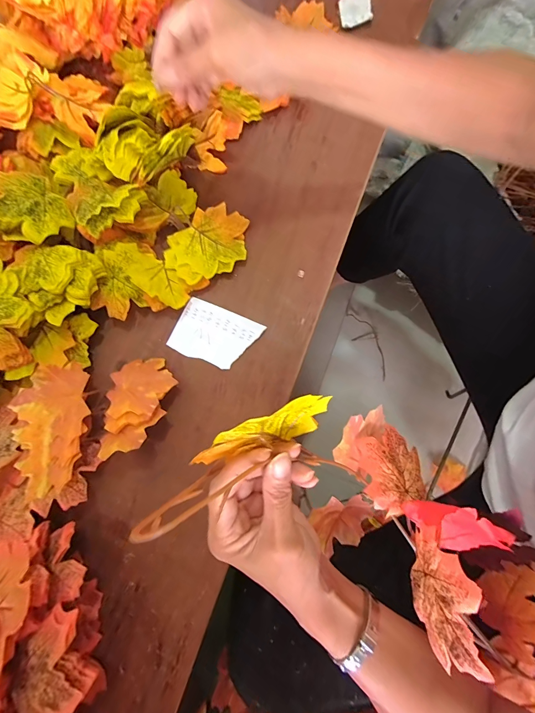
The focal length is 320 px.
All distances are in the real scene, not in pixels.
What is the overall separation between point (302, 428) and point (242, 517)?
0.244ft

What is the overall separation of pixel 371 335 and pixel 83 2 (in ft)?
2.512

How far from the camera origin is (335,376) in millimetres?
794

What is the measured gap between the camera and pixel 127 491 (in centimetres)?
34.0

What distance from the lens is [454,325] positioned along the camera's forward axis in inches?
17.96

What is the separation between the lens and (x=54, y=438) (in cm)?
32.3

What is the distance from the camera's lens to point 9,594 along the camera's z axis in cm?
26.0

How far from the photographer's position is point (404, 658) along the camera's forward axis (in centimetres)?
24.2

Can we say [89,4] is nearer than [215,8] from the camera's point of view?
No

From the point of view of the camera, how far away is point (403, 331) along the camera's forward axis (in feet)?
2.629

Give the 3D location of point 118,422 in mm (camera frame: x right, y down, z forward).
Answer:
(-147, 65, 313)

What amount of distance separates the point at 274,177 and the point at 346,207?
0.344 ft

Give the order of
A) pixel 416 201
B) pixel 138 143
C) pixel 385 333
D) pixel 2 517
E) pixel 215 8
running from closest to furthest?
pixel 215 8 < pixel 2 517 < pixel 138 143 < pixel 416 201 < pixel 385 333

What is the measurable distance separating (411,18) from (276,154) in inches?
11.20

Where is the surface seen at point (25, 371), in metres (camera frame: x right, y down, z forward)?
(-0.267, 0.016, 0.350)

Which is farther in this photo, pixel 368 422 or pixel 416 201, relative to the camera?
pixel 416 201

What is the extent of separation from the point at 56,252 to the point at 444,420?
0.795 m

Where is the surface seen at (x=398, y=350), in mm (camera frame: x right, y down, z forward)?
(328, -16, 793)

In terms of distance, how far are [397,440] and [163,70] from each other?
39.8 cm

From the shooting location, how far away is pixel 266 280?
372 millimetres

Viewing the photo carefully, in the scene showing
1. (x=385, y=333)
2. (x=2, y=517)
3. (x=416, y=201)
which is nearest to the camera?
(x=2, y=517)

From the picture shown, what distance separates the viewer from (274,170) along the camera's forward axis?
413mm

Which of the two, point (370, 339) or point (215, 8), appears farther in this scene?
point (370, 339)
